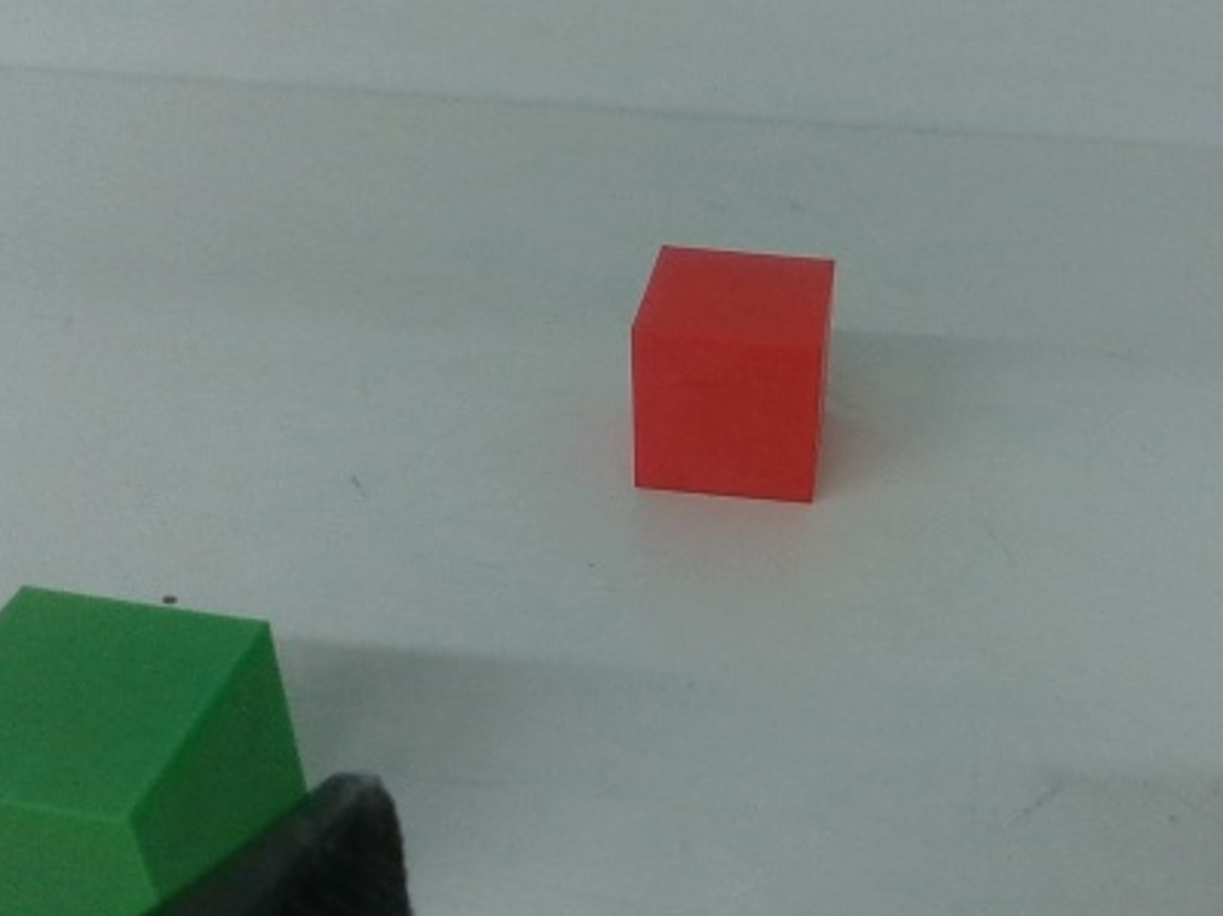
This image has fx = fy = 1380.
A gripper closing on the red cube seen at (731, 372) needs an opening of about 51 mm.
A straight line from the red cube seen at (731, 372) to the green cube seen at (78, 770) would be 183 mm long.
